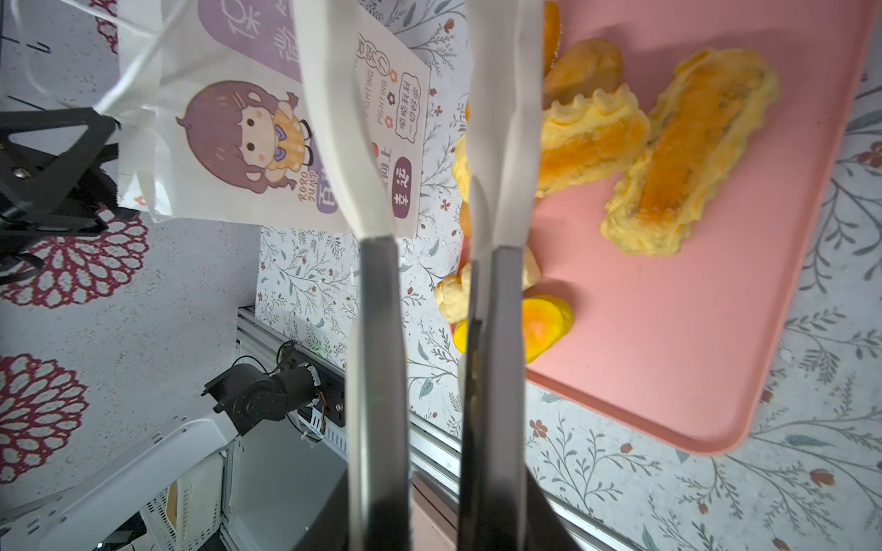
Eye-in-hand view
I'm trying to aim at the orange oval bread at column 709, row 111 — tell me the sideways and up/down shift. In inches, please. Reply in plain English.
You point straight at the orange oval bread at column 709, row 111 after moving 7.4 inches right and 3.2 inches up.

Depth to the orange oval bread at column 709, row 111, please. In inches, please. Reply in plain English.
In this image, the depth of the orange oval bread at column 709, row 111 is roughly 8.3 inches.

